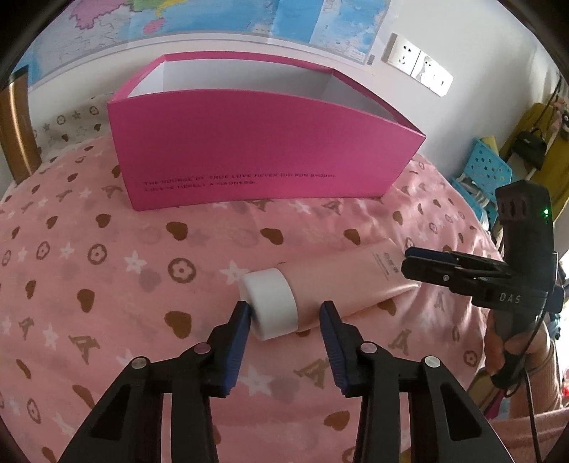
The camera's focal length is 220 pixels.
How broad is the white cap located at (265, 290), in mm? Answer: about 23 mm
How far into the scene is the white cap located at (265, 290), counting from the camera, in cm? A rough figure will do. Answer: about 12 cm
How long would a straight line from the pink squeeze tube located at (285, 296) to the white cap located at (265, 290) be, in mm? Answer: about 11 mm
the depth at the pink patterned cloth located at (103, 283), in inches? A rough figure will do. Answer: about 5 in
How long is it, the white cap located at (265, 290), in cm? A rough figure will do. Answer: about 4 cm
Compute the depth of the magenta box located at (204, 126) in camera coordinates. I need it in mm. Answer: about 124 mm
